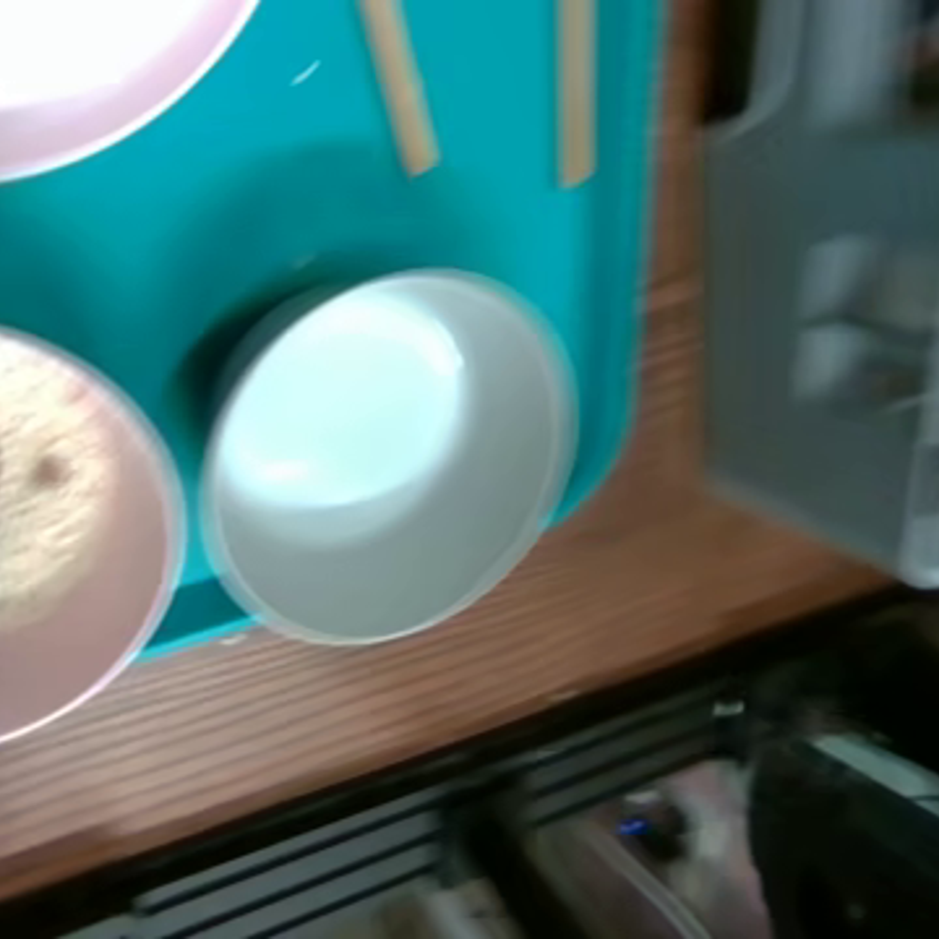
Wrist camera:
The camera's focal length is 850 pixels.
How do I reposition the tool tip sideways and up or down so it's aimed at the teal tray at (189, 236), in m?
Left by 0.053 metres; up by 0.026 metres.
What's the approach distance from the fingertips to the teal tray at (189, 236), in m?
Approx. 0.180 metres.
